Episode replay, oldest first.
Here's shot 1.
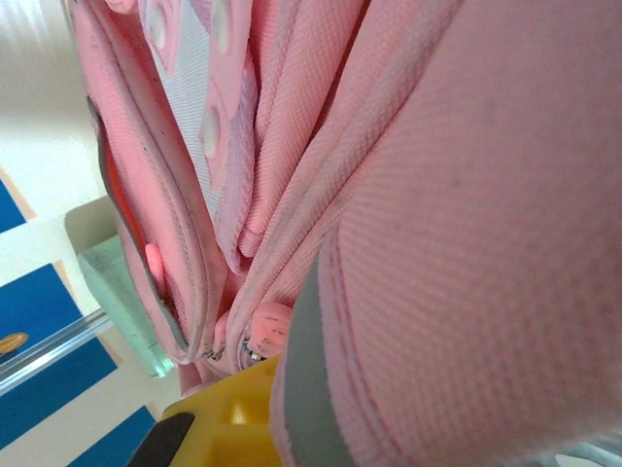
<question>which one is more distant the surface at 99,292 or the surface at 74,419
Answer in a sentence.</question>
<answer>The surface at 74,419 lies farther out.</answer>
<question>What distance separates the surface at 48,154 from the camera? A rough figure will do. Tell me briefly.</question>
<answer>About 0.55 metres from the camera.</answer>
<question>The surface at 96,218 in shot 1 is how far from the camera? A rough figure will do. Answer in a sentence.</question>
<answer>That's 0.70 metres.</answer>
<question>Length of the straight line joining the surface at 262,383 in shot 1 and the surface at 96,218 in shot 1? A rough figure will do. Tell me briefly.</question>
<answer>roughly 0.74 metres</answer>
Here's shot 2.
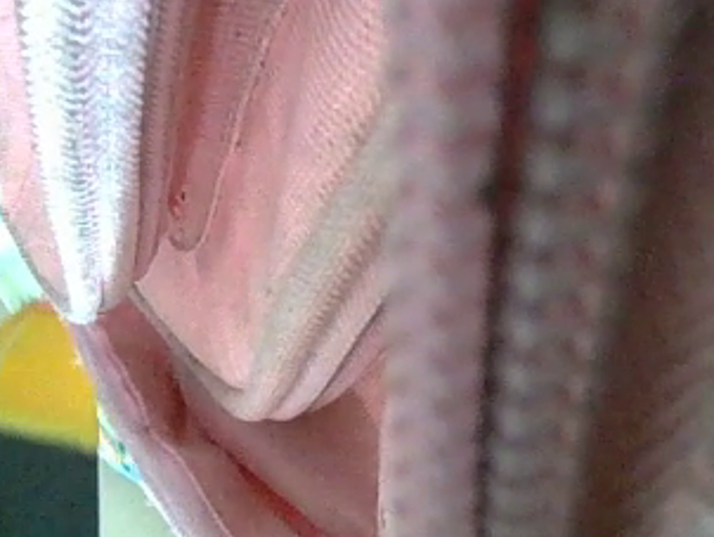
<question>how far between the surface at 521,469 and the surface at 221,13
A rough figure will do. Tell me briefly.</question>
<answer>Looks like 0.09 metres.</answer>
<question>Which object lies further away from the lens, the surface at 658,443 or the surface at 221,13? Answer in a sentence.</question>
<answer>The surface at 221,13 is further.</answer>
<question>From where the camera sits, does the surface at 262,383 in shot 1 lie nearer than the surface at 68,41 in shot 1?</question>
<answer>Yes.</answer>
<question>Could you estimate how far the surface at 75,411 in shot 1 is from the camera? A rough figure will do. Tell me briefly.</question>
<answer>Around 0.81 metres.</answer>
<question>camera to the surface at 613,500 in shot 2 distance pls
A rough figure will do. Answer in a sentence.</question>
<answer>The depth is 0.06 metres.</answer>
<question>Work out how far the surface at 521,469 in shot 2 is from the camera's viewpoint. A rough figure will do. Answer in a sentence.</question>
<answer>I'd estimate 0.05 metres.</answer>
